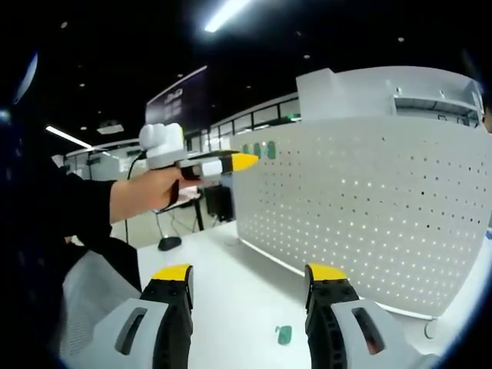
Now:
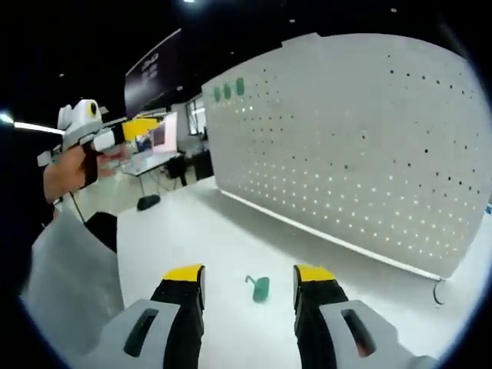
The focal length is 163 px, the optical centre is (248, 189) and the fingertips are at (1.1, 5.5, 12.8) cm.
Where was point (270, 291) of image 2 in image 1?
[292, 336]
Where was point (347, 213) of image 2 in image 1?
[349, 260]
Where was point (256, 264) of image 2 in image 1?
[278, 313]
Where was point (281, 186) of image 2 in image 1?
[295, 236]
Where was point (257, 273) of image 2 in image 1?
[280, 321]
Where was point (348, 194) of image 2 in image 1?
[352, 246]
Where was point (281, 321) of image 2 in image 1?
[301, 356]
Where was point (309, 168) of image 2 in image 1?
[320, 223]
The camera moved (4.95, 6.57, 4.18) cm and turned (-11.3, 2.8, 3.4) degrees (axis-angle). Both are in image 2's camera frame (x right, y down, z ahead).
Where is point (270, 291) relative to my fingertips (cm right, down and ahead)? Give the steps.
In image 1: (292, 336)
Lens distortion: too large to triangulate
Depth ≈ 20.6 cm
Right of the camera ≈ 3.3 cm
Down from the camera ≈ 15.0 cm
Offset = (right, down, depth) - fingertips = (3.3, 15.0, 20.6) - (1.1, 5.5, 12.8) = (2.2, 9.5, 7.8) cm
Would the fingertips close on that exact spot? no
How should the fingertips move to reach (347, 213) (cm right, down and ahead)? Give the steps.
In image 1: (349, 260)
Lens distortion: too large to triangulate
Depth ≈ 24.2 cm
Right of the camera ≈ 16.9 cm
Down from the camera ≈ 4.0 cm
Offset = (right, down, depth) - fingertips = (16.9, 4.0, 24.2) - (1.1, 5.5, 12.8) = (15.8, -1.5, 11.4) cm
Would the fingertips close on that exact spot? no
